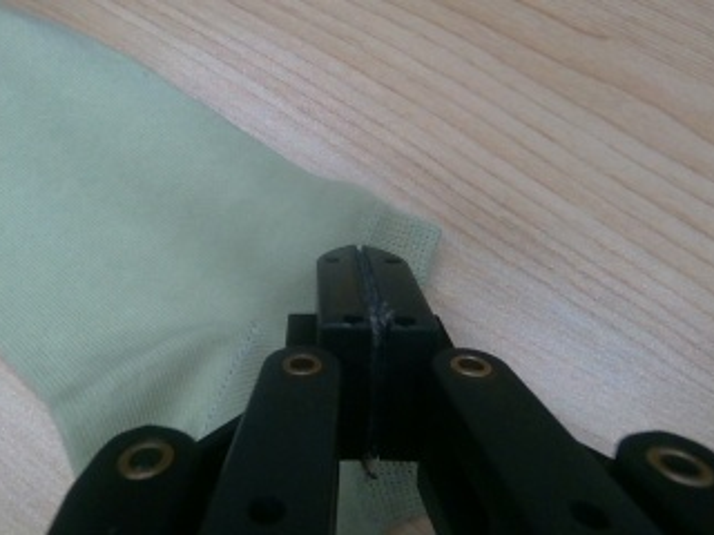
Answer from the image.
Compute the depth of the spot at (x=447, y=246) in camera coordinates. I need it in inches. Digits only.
5.0
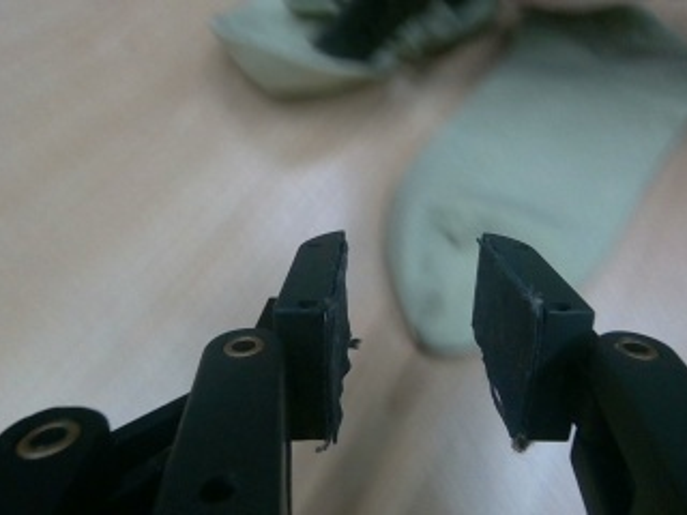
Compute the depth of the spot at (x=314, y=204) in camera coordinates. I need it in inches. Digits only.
6.8
